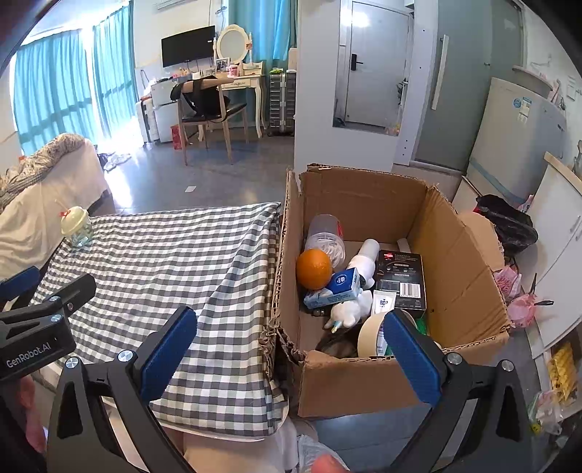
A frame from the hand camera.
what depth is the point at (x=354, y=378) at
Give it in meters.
0.140 meters
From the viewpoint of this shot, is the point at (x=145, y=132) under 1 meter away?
no
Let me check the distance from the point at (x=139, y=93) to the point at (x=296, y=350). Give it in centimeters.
363.8 centimeters
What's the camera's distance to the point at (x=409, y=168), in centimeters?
125.2 centimeters
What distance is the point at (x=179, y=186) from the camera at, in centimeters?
149.7 centimeters
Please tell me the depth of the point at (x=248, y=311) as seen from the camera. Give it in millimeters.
263 millimeters
